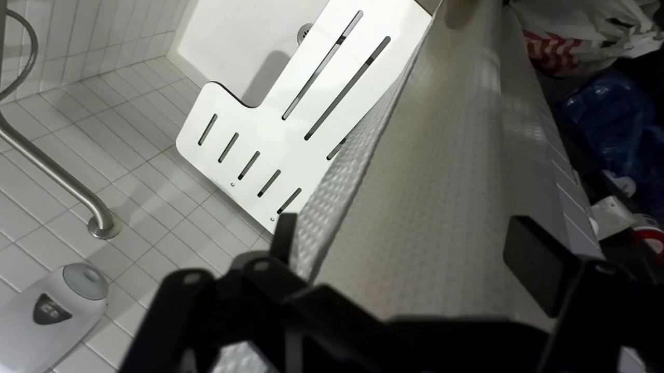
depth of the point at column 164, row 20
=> ~146.0 cm
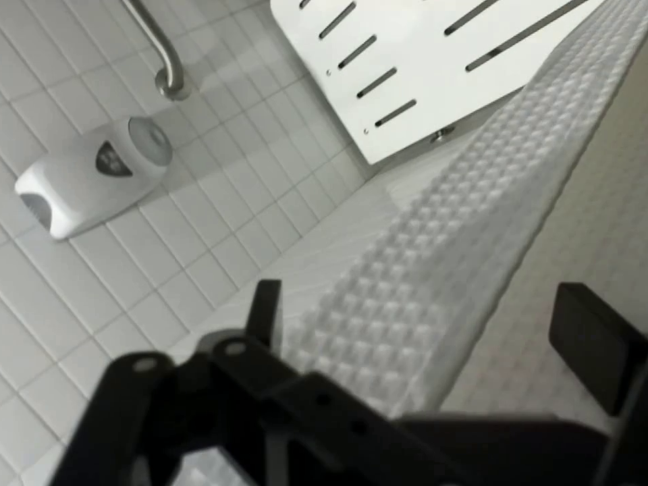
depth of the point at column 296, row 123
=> ~132.5 cm
